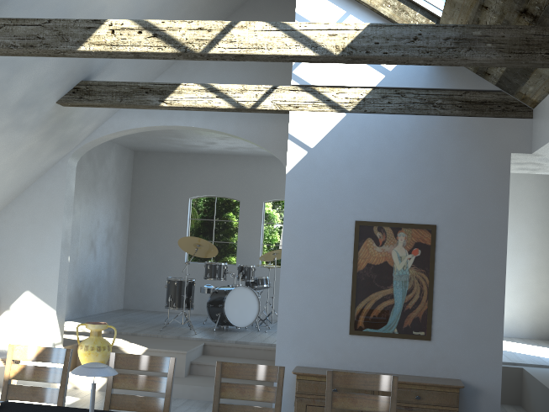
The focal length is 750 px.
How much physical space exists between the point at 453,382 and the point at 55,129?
4760mm

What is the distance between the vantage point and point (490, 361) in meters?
6.64

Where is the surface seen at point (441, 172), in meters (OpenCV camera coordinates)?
(1.53, -0.30, 6.81)

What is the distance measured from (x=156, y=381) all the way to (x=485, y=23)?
11.5 feet

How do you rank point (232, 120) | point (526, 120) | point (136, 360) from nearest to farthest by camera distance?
point (136, 360)
point (526, 120)
point (232, 120)

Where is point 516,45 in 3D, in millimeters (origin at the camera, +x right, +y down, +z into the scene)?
(1579, -1044, 4864)

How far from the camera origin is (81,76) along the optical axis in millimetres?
7327

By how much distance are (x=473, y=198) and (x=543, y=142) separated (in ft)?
2.73

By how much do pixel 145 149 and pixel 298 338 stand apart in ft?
24.6

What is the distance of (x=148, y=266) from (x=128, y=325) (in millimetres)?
2776

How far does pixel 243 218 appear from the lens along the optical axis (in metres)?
13.6

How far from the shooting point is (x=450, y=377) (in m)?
6.68

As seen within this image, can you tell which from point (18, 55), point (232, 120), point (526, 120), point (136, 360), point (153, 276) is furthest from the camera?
point (153, 276)

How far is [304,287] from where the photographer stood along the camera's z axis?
6.92 meters

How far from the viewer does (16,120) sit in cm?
717

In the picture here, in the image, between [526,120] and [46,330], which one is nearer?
[526,120]

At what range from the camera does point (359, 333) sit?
6.81 m

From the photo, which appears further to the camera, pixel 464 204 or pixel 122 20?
pixel 464 204

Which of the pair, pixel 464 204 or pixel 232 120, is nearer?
pixel 464 204

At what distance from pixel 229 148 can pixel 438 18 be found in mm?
6405

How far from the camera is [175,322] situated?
11954mm

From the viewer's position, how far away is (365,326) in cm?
681

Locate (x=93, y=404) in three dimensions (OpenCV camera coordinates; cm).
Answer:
(-98, 108, 403)
